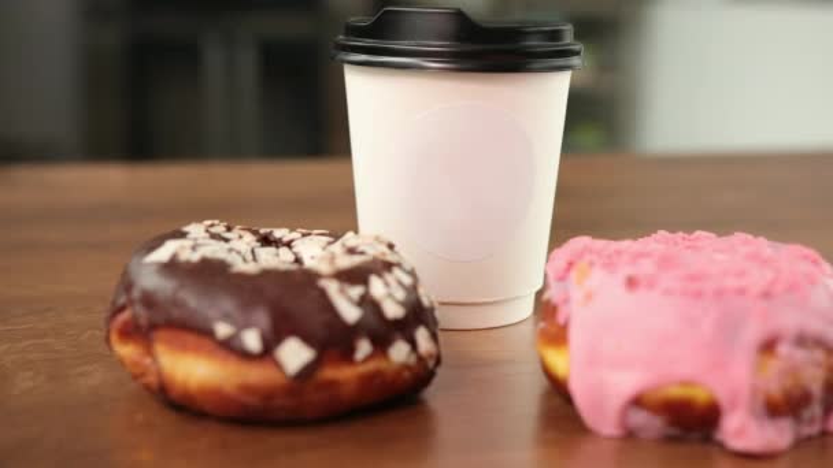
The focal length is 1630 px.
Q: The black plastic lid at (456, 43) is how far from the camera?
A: The depth is 555 mm.
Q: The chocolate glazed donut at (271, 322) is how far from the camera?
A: The depth is 483 mm.
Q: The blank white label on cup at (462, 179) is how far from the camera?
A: The depth is 575 mm.
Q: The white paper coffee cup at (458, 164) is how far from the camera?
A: The depth is 573 mm.
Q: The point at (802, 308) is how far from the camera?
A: The depth is 484 mm.
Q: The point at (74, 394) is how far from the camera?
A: The depth is 523 mm.
